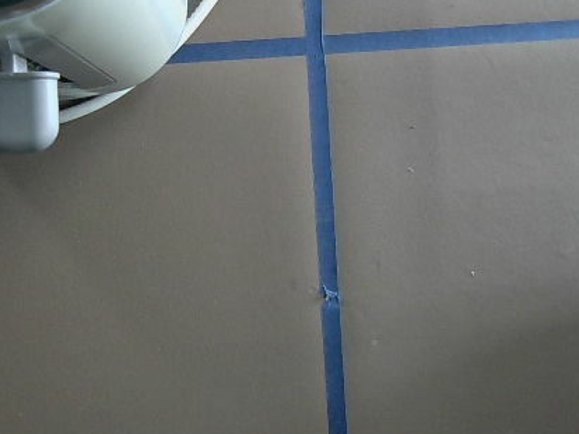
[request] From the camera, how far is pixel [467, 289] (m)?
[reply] About 0.356 m.
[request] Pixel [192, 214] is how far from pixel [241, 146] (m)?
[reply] I'd say 0.045 m.
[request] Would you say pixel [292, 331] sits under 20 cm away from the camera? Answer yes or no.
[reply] No
